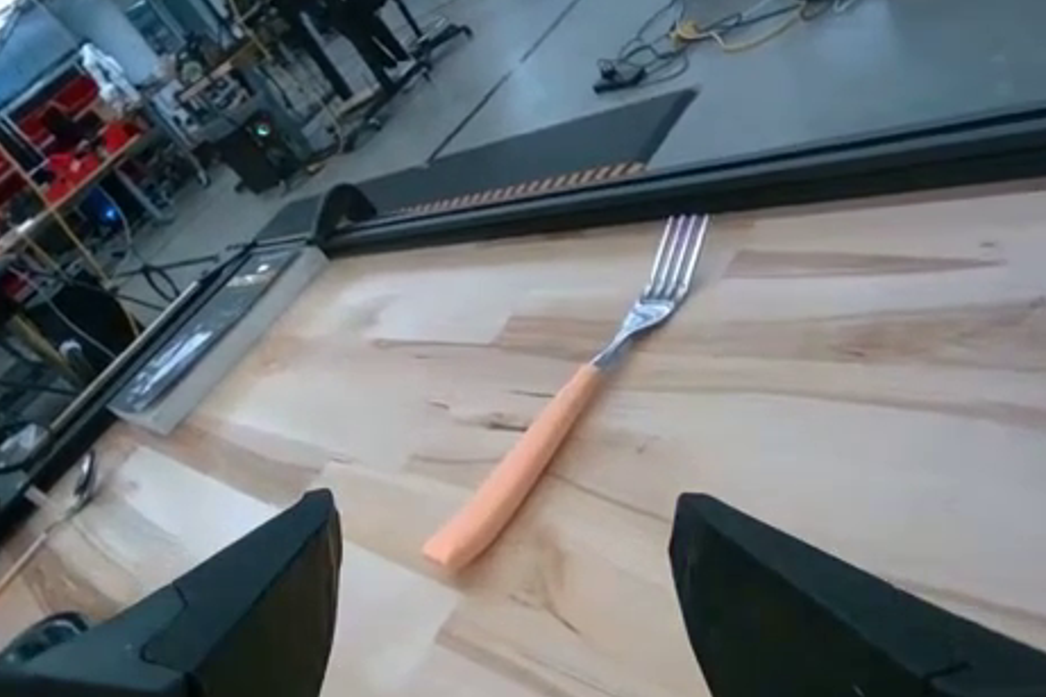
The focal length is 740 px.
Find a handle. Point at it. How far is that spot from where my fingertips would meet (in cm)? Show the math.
Where the fingertips would meet: pixel (517, 531), depth ≈ 10.9 cm
Handle: pixel (466, 534), depth ≈ 29.0 cm
Forward = object depth - fingertip depth = 29.0 - 10.9 = 18.1 cm
Right of the fingertips ≈ -0.3 cm
Down from the fingertips ≈ 3.2 cm
Total distance = sqrt(forward^2 + right^2 + down^2) = sqrt(18.1^2 + (-0.3)^2 + 3.2^2) = 18.4 cm
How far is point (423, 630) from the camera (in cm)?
28.6
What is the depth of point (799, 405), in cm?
25.9
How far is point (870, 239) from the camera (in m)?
0.296
